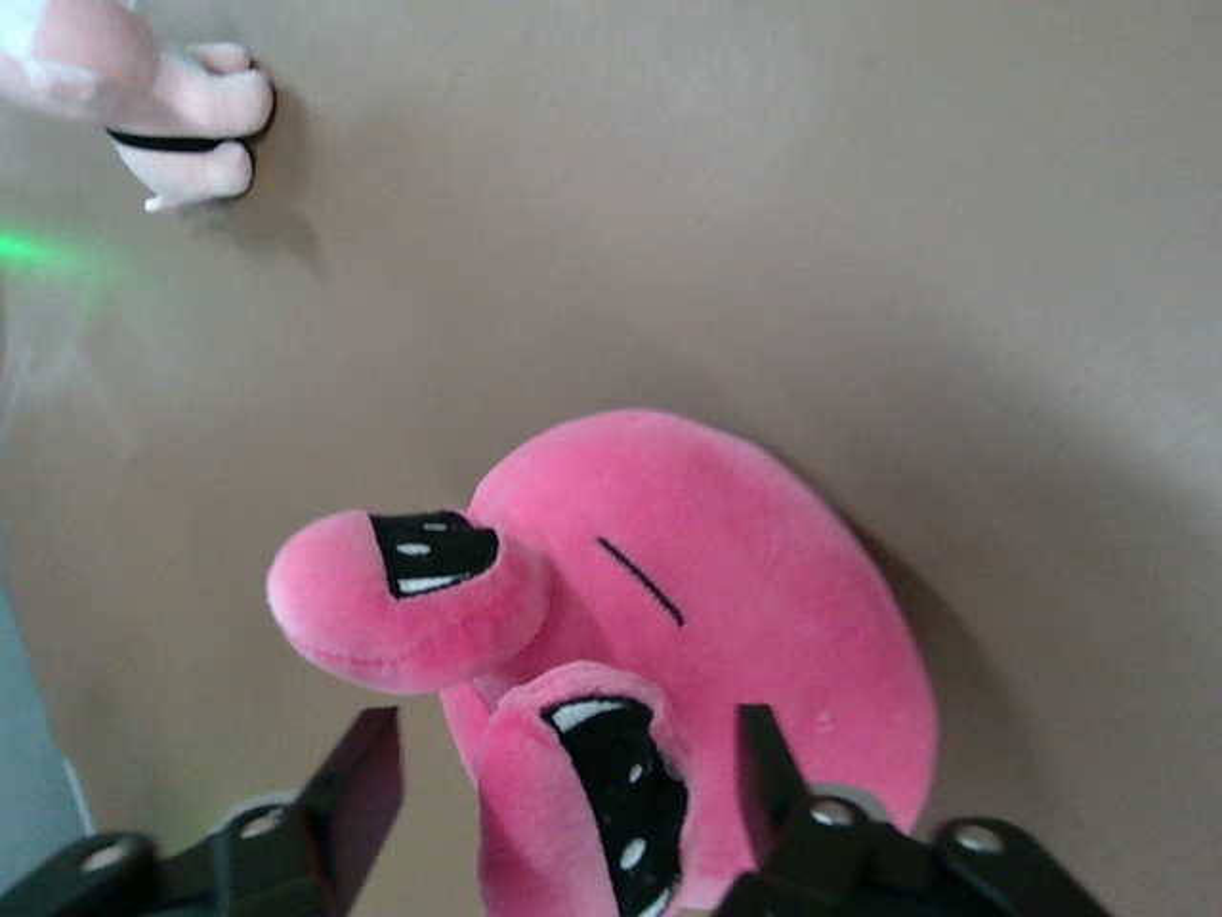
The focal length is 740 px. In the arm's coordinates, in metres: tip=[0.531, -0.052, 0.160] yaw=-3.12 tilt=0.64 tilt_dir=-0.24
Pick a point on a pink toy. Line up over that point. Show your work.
Pink toy: at (638, 577)
Spot straight below the gripper: (566, 730)
Error right in the image ≈ -0.004 m
Error up in the image ≈ 0.029 m
Image right, in the arm's axes = (cos(yaw), sin(yaw)) = (cos(-3.12), sin(-3.12)) = (-1.000, -0.022)
Image up, in the arm's axes = (-sin(yaw), cos(yaw)) = (0.022, -1.000)
Move = error right × image right + error up × image up = -0.004 × (-1.000, -0.022) + 0.029 × (0.022, -1.000) = (0.005, -0.029) m
New position = tip + move = (0.531, -0.052) + (0.005, -0.029) = (0.536, -0.081) m
Distance to move = √(0.005² + (-0.029)²) = 0.029 m
Lined up to begin with (within 0.02 m)? 0.029 ≥ 0.02, so no
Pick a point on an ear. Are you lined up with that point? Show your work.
Ear: at (396, 602)
Spot straight below the gripper: (566, 730)
Error right in the image ≈ -0.031 m
Error up in the image ≈ 0.029 m
Image right, in the arm's axes = (cos(yaw), sin(yaw)) = (cos(-3.12), sin(-3.12)) = (-1.000, -0.022)
Image up, in the arm's axes = (-sin(yaw), cos(yaw)) = (0.022, -1.000)
Move = error right × image right + error up × image up = -0.031 × (-1.000, -0.022) + 0.029 × (0.022, -1.000) = (0.032, -0.028) m
New position = tip + move = (0.531, -0.052) + (0.032, -0.028) = (0.563, -0.080) m
Distance to move = √(0.032² + (-0.028)²) = 0.043 m
Lined up (within 0.02 m)? 0.043 ≥ 0.02, so no
